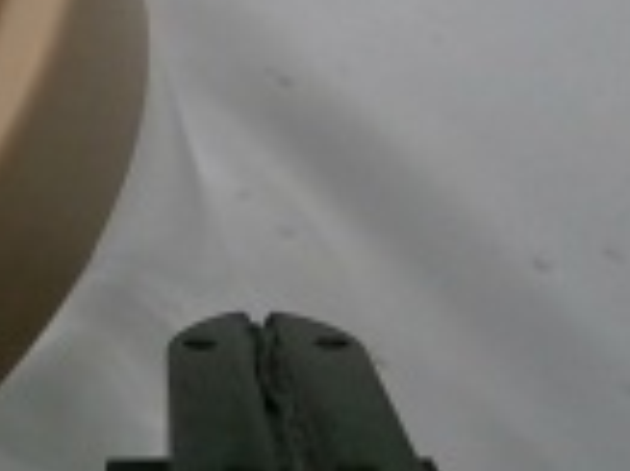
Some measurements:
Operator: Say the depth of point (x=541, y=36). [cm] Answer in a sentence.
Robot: Point (x=541, y=36) sits 18 cm from the camera.
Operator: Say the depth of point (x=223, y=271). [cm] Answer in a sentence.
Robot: Point (x=223, y=271) sits 16 cm from the camera.
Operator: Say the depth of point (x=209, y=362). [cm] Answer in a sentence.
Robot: Point (x=209, y=362) sits 10 cm from the camera.
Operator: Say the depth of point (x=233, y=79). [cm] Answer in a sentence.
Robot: Point (x=233, y=79) sits 18 cm from the camera.
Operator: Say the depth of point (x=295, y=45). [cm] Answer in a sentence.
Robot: Point (x=295, y=45) sits 18 cm from the camera.
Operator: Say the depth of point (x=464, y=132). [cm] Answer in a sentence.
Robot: Point (x=464, y=132) sits 17 cm from the camera.
